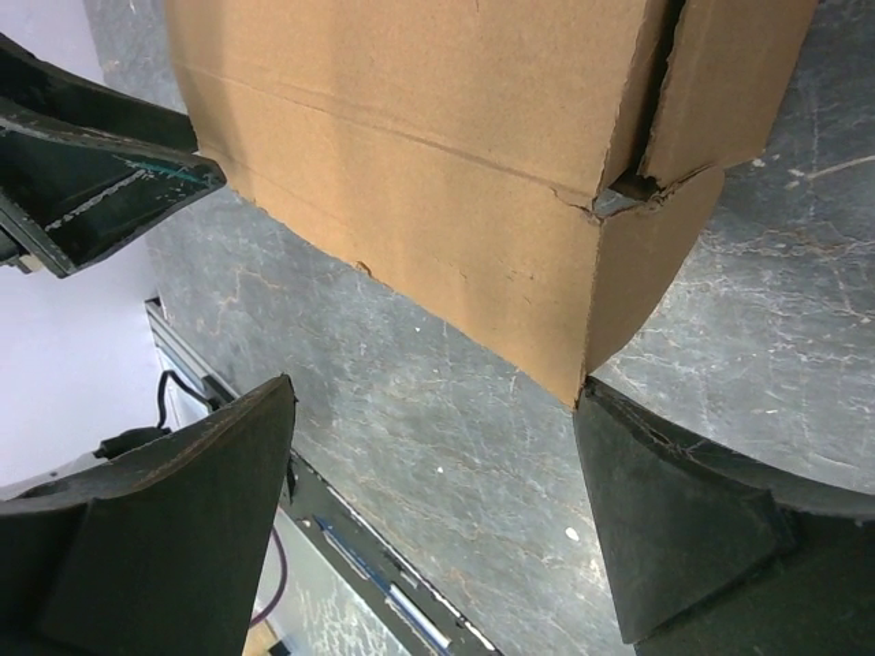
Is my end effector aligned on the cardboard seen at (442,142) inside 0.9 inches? no
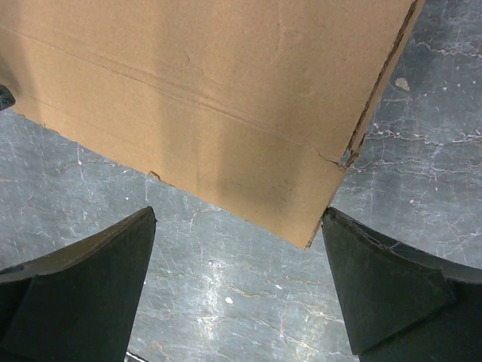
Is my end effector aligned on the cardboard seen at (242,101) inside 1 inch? no
